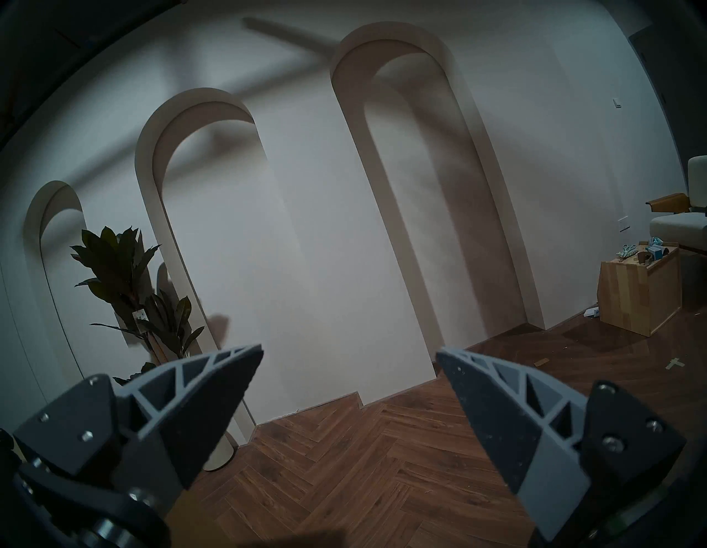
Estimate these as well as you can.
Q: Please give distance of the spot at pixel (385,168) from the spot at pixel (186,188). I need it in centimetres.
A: 130 cm
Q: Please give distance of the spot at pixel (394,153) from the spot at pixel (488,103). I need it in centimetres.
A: 66 cm
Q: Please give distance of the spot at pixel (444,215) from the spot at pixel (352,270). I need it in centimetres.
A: 73 cm
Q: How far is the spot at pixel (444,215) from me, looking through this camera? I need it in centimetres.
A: 173 cm
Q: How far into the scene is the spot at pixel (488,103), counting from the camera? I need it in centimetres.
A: 149 cm
